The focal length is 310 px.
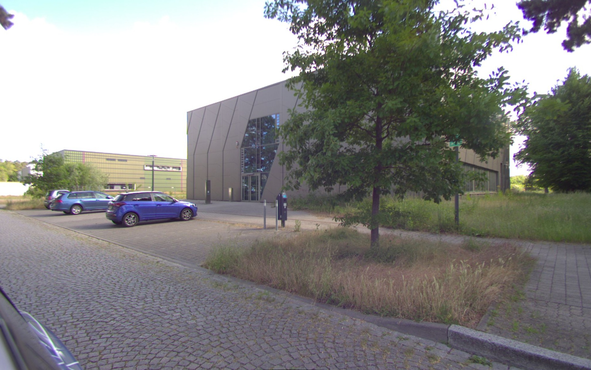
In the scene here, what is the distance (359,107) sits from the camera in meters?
4.89

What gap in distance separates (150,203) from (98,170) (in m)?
61.5

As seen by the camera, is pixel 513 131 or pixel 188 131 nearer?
pixel 513 131

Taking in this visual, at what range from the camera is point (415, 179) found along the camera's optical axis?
5.97 m

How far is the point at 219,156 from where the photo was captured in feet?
102

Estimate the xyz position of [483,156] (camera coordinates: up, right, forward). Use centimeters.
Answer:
(53, 381, 607)

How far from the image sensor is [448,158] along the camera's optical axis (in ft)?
16.6

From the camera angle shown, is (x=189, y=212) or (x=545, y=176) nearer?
(x=189, y=212)

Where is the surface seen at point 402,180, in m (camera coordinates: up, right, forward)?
(0.07, 2.18, 6.01)

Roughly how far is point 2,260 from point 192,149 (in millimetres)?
28616

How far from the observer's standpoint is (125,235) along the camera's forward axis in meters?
10.9

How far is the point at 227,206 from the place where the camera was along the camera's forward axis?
2460cm

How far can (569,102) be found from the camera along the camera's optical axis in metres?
4.07

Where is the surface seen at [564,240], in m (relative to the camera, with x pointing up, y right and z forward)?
(-1.45, 7.31, 8.20)

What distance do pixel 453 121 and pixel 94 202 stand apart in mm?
22137

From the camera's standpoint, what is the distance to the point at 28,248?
7.98 metres

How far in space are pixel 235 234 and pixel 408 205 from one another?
710 cm

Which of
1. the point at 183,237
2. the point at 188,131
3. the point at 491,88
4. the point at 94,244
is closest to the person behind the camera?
the point at 491,88

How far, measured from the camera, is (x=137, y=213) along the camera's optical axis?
1344cm

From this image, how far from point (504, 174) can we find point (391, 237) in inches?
1421

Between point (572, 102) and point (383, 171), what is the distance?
276cm

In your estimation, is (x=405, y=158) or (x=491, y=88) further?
(x=405, y=158)

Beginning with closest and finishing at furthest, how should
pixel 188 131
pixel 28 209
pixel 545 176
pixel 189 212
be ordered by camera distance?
pixel 189 212, pixel 28 209, pixel 188 131, pixel 545 176
